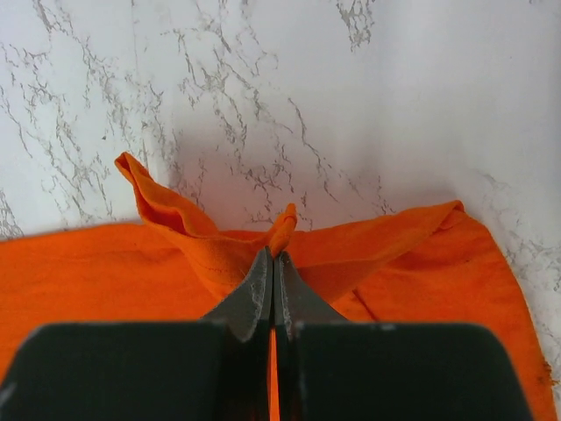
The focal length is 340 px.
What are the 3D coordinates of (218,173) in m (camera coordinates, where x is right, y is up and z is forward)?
(-0.041, 0.026, 0.232)

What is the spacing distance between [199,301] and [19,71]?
0.230m

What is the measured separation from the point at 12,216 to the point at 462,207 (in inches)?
13.70

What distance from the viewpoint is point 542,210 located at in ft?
0.597

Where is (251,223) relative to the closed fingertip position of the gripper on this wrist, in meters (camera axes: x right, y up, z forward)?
(-0.017, 0.013, 0.082)

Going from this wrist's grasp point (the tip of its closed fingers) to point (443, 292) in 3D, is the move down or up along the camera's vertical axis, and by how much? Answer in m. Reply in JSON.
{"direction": "down", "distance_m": 0.025}

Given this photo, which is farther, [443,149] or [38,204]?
[38,204]

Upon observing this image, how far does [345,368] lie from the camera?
0.102 feet

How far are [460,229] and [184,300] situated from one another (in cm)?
18.9

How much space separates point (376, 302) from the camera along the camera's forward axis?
0.203 meters

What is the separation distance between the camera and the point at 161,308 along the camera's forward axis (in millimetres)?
257

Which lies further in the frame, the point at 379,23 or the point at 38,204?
the point at 38,204

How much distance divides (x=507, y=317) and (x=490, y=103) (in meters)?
0.116

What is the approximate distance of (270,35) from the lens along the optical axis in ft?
0.686

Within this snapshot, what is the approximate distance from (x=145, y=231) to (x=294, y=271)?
168 millimetres

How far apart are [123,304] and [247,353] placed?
0.840 ft

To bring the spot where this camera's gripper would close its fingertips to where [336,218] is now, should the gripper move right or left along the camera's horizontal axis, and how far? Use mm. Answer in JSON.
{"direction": "right", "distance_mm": 38}

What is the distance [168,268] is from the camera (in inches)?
9.89

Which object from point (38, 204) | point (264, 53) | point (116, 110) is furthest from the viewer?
point (38, 204)

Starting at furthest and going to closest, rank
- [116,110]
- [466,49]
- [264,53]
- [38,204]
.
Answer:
[38,204], [116,110], [264,53], [466,49]

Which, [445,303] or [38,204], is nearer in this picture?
[445,303]

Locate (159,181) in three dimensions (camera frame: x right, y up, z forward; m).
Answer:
(-0.086, 0.021, 0.246)

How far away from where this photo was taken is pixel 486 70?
0.590ft

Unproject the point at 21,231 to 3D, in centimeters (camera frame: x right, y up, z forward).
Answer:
(-22.2, -1.8, 29.3)

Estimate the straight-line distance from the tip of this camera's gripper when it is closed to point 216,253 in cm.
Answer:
3.1

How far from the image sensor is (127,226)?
0.256m

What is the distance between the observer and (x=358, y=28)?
0.638ft
